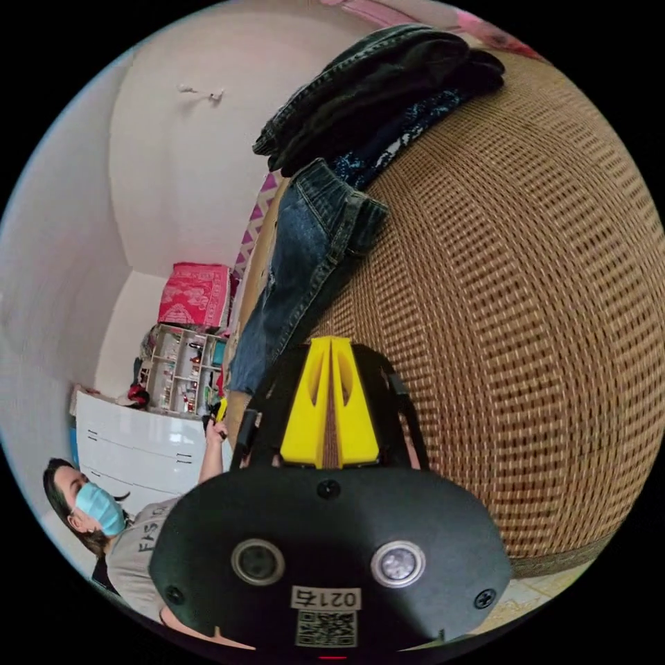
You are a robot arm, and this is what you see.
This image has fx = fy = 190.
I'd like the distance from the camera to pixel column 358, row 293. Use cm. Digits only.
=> 25.2
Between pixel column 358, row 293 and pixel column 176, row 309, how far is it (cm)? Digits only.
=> 324.5
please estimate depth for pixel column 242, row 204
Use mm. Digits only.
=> 1799
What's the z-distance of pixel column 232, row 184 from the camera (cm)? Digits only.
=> 154.4
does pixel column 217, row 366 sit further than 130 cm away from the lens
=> Yes
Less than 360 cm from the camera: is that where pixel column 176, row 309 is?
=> Yes
